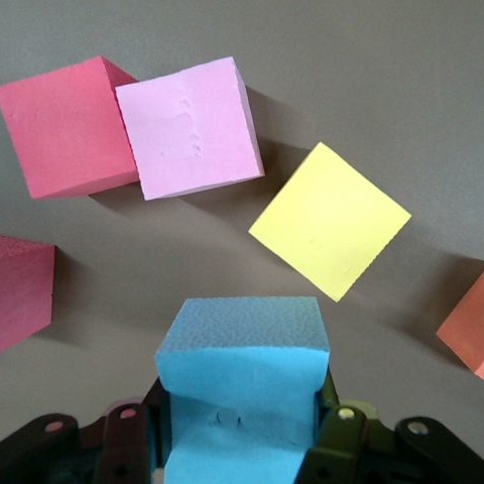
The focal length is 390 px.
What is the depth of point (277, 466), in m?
0.133
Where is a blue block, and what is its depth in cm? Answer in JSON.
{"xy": [242, 362], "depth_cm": 12.6}
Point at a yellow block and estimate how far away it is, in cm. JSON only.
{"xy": [330, 221], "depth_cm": 20.4}
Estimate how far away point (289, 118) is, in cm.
25.5
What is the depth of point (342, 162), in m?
0.198
